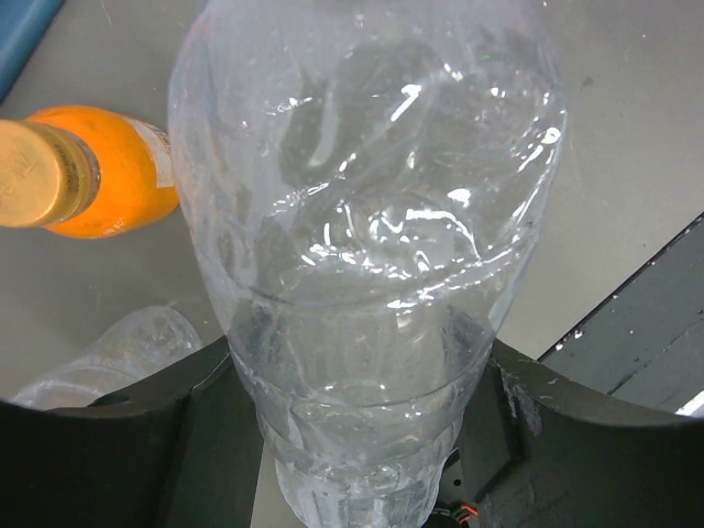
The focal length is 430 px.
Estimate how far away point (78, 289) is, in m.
0.28
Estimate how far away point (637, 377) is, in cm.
33.2
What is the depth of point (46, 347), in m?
0.29
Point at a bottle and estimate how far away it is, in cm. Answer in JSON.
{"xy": [86, 171], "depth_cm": 17.2}
